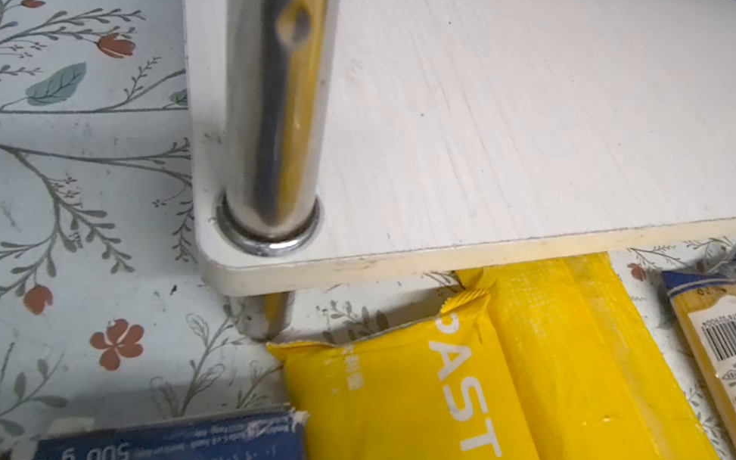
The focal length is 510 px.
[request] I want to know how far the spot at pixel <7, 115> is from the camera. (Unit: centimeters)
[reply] 24.9cm
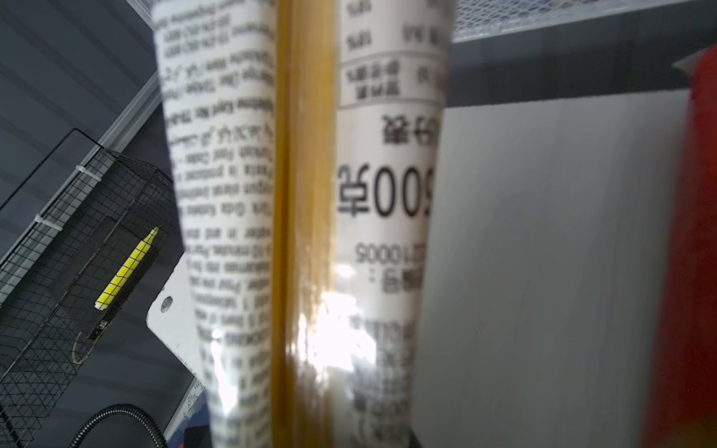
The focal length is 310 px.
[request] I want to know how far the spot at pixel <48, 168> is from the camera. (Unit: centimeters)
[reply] 41.0cm
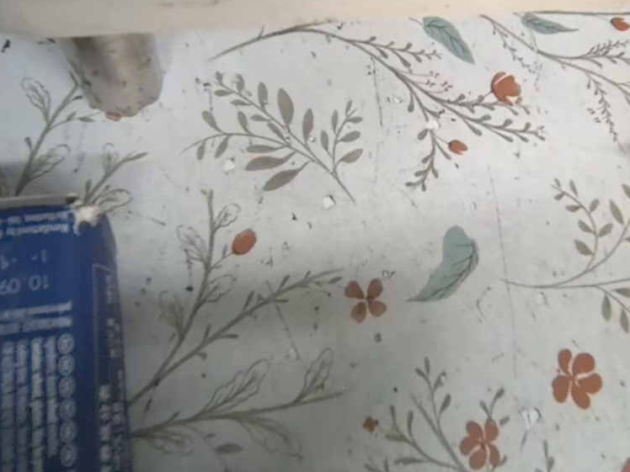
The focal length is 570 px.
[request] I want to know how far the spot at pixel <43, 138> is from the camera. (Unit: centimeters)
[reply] 16.8cm
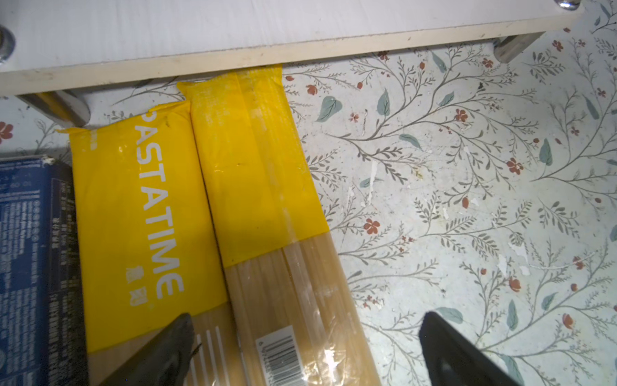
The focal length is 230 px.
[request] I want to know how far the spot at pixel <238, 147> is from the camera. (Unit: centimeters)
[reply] 17.2cm
